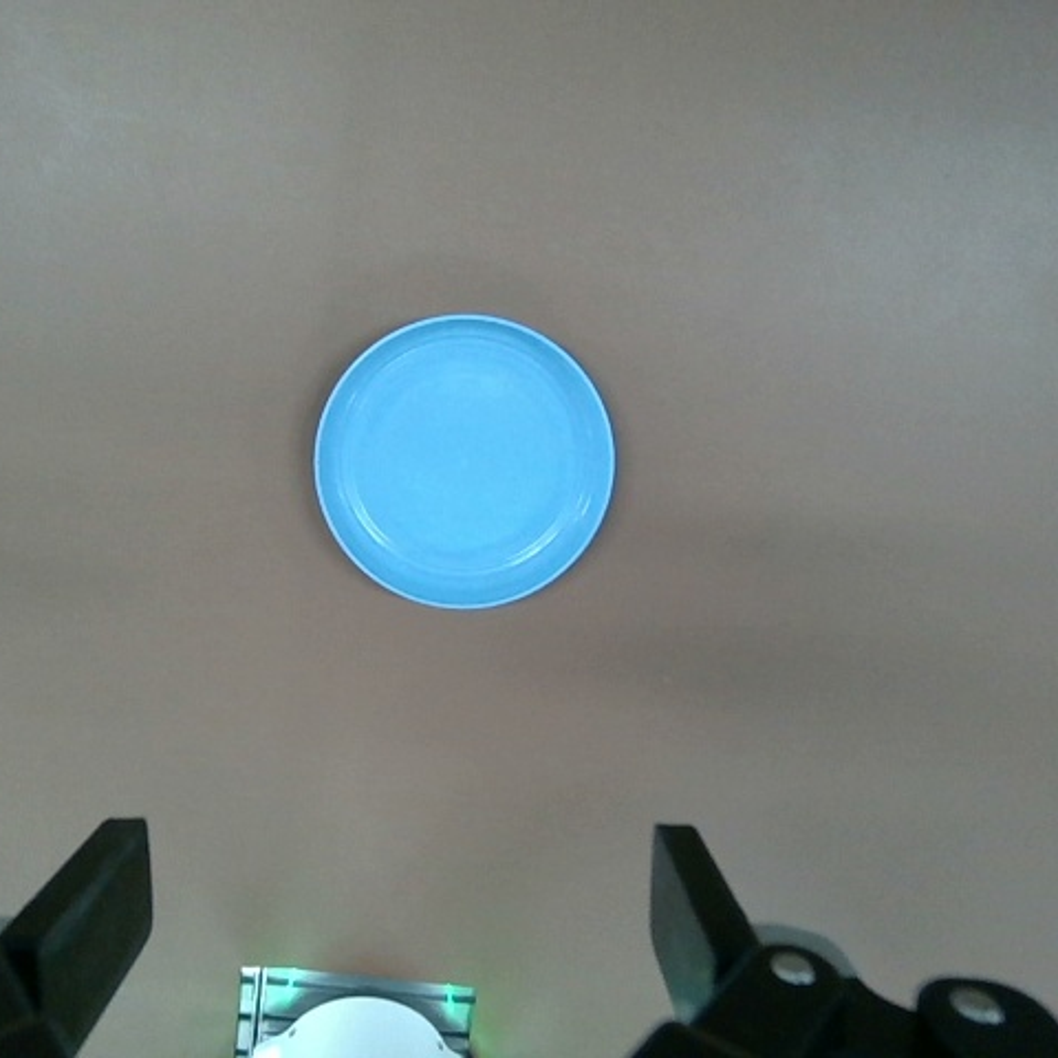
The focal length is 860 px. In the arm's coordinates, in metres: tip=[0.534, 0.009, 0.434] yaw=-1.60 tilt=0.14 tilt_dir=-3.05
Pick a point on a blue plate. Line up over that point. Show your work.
Blue plate: at (463, 452)
Where the gripper would land: (432, 460)
Error right in the picture: about 0.021 m
Error up in the picture: about 0.006 m
Picture right, in the arm's axes = (cos(yaw), sin(yaw)) = (cos(-1.60), sin(-1.60)) = (-0.029, -1.000)
Picture up, in the arm's axes = (-sin(yaw), cos(yaw)) = (1.000, -0.029)
Move = error right * picture right + error up * picture up = 0.021 * (-0.029, -1.000) + 0.006 * (1.000, -0.029) = (0.005, -0.021) m
New position = tip + move = (0.534, 0.009) + (0.005, -0.021) = (0.539, -0.012) m
Distance to move = sqrt(0.005^2 + (-0.021)^2) = 0.022 m
Lined up before the move (within 0.02 m)? 0.022 >= 0.02, so no
